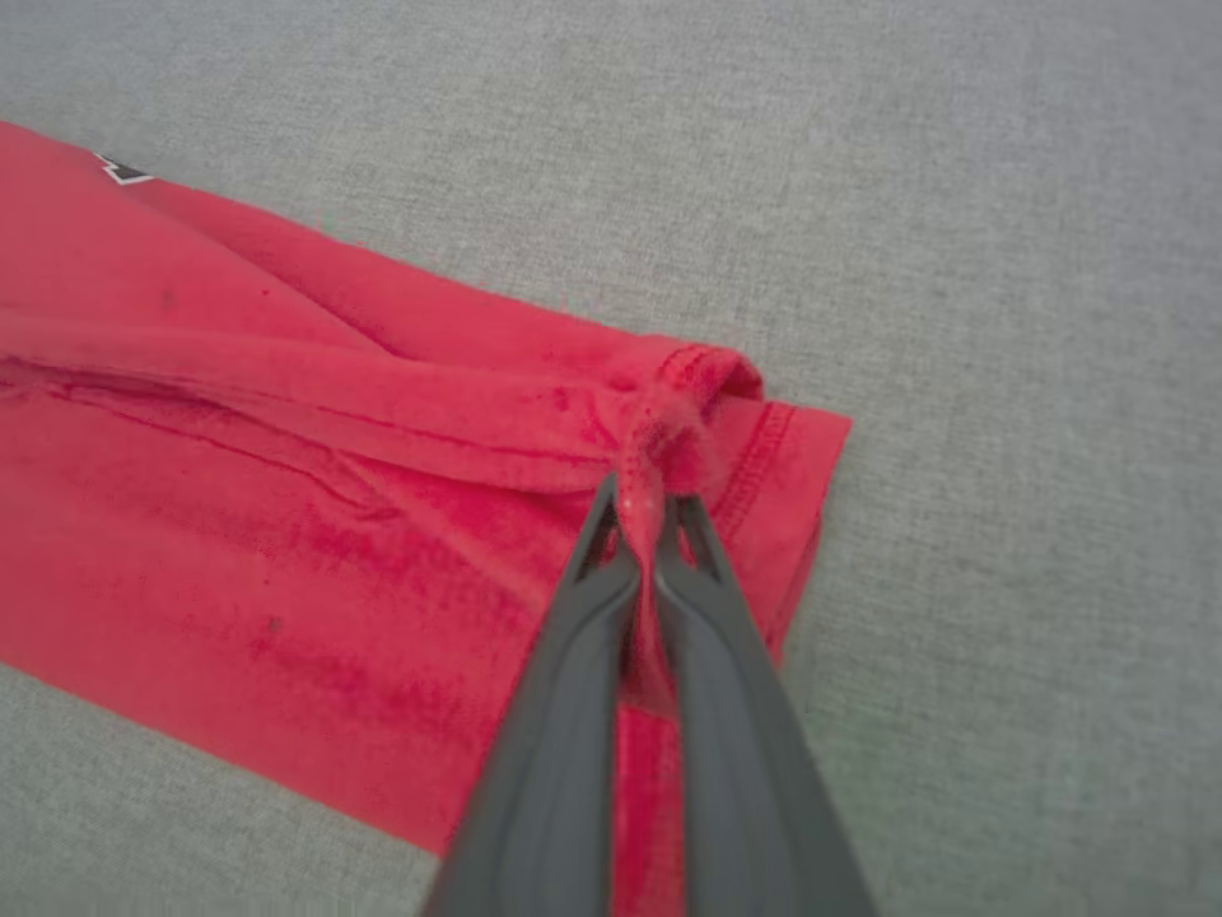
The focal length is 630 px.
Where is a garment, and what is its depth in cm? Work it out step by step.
Position in the image: (220, 454)
Edge pixels: (189, 741), (344, 245)
Apparent size = sqrt((344 - 189)^2 + (741 - 245)^2) = 520 px
Real size ≈ 13.9 cm
Depth = focal length * real size / apparent size = 630 * 13.9 / 520 = 16.8 cm
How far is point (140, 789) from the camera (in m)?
0.151
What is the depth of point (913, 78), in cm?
19.4
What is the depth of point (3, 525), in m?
0.171
